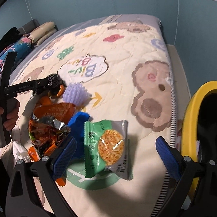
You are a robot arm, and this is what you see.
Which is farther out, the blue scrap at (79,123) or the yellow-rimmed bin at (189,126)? The blue scrap.
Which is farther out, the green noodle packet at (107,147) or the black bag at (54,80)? The black bag.
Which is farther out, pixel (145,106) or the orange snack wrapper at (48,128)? Pixel (145,106).
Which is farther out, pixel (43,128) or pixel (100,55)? Pixel (100,55).
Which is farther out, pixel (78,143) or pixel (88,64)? Pixel (88,64).
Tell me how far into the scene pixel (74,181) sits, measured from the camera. 127 millimeters.
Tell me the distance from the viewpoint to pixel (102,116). 179 millimeters.
